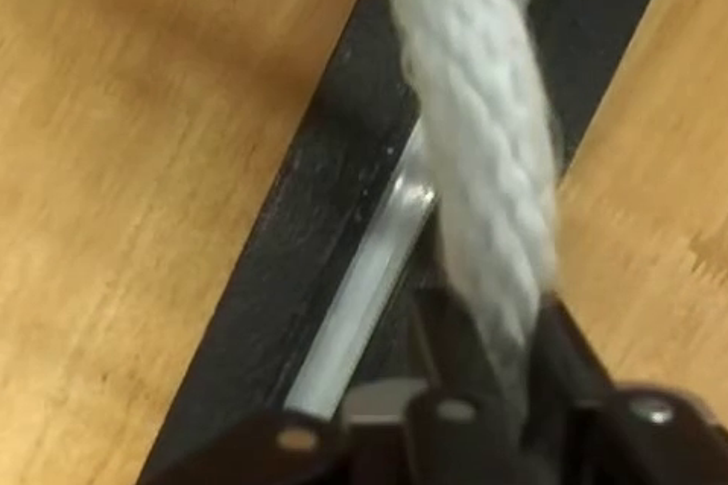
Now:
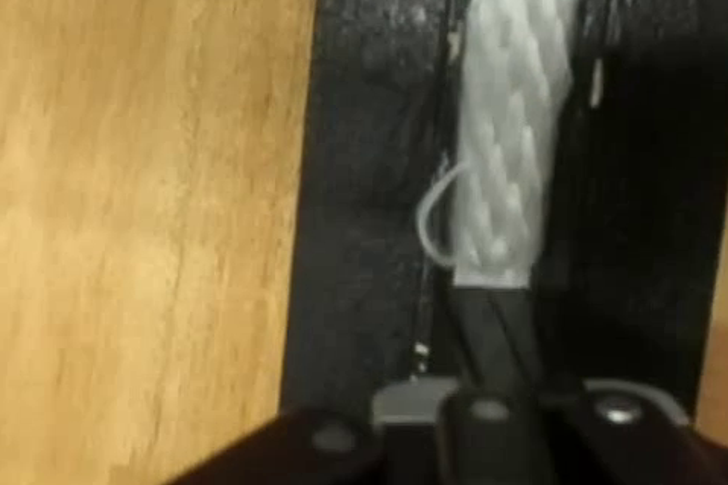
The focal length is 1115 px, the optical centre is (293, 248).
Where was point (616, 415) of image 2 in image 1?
on the gripper
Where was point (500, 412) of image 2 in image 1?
on the gripper
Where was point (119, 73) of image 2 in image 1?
out of view
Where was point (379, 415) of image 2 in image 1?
on the gripper
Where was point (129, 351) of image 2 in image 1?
out of view
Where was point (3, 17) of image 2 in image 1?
out of view
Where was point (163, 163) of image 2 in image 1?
out of view
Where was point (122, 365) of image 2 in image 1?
out of view
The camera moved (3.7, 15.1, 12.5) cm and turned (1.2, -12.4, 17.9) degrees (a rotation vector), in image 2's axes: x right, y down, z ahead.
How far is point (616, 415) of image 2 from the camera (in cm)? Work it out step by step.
Match in image 1: it moves with the camera, so can't triangulate
Estimated depth ≈ 12.6 cm
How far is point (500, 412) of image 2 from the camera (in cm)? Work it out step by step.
Match in image 1: it moves with the camera, so can't triangulate
Estimated depth ≈ 12.7 cm
